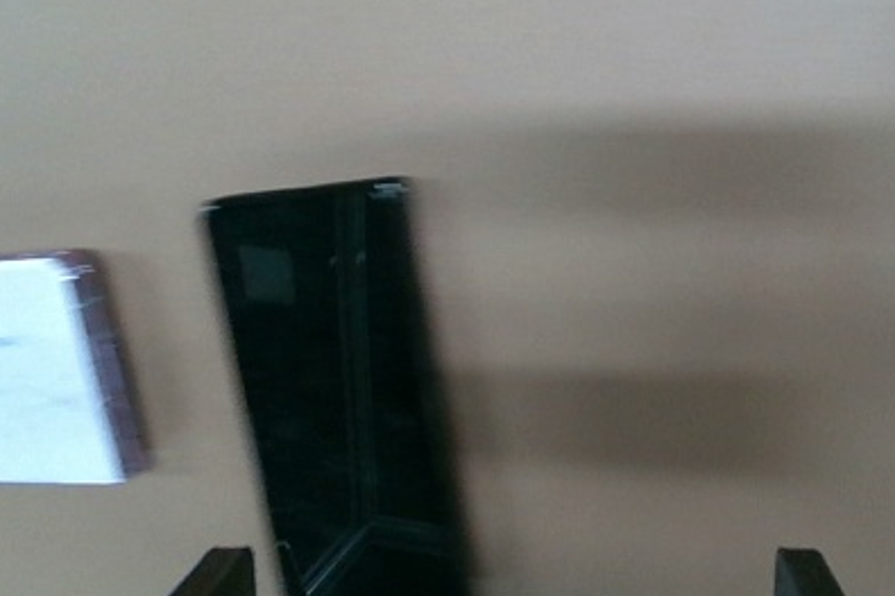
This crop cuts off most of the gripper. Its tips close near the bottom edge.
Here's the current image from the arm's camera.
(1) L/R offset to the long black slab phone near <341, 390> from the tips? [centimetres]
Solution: Maybe 6.7 cm left.
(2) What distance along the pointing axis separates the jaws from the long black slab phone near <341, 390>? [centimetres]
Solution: The long black slab phone near <341, 390> is 13.0 cm ahead.
